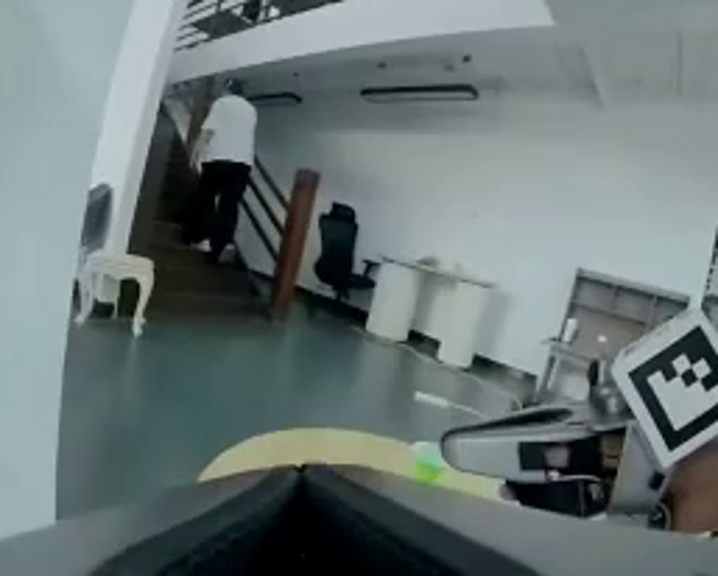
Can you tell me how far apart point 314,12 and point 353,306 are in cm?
287.1

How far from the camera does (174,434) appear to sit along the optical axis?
146.6 cm

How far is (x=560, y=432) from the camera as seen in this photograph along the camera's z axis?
0.26 m

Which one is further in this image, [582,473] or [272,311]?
[272,311]

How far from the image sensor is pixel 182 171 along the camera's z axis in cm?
377.3

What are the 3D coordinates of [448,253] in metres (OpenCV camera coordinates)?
(0.837, -0.321, 3.947)

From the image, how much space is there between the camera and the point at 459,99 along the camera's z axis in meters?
3.48

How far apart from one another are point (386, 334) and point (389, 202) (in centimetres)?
137.2

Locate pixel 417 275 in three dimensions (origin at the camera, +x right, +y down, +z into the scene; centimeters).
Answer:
(52.7, -11.0, 380.0)

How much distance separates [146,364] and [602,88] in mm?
3617

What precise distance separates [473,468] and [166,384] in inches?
72.01

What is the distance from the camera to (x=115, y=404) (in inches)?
59.39

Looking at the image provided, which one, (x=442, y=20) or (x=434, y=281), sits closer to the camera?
(x=442, y=20)

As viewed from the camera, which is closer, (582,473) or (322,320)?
(582,473)

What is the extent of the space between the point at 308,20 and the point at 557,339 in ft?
11.26

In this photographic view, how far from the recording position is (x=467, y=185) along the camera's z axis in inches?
151.48

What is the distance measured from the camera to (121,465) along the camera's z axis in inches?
47.23

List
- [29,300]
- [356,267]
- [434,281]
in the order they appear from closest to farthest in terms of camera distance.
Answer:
[29,300] < [434,281] < [356,267]

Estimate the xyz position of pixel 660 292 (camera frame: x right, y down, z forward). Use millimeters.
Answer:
(2257, 50, 2908)

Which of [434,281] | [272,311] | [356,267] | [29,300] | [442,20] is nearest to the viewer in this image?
[29,300]

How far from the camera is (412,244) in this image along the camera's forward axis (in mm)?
4144

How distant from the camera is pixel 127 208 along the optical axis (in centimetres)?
221.4

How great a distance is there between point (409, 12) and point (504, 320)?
260.1cm
